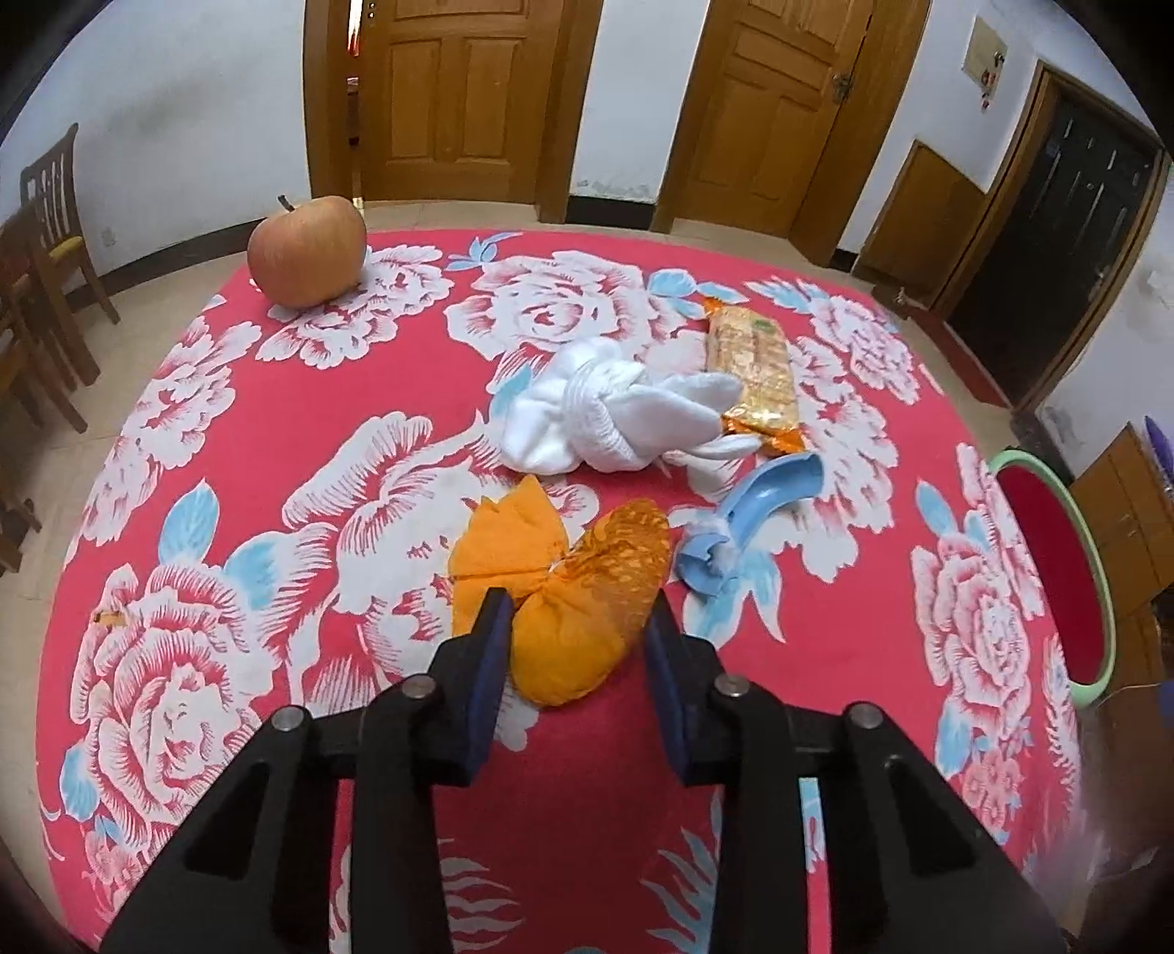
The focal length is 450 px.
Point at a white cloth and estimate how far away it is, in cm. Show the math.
Position in the image: (596, 409)
Edges: (508, 410), (739, 397)
Apparent size = √((739 − 508)² + (410 − 397)²) = 231 px
Actual size ≈ 7.7 cm
Distance from the camera = focal length × actual size / apparent size = 450 × 7.7 / 231 = 15.0 cm
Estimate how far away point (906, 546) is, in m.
0.17
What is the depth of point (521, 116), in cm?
129.2
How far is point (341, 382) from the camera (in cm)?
18.1
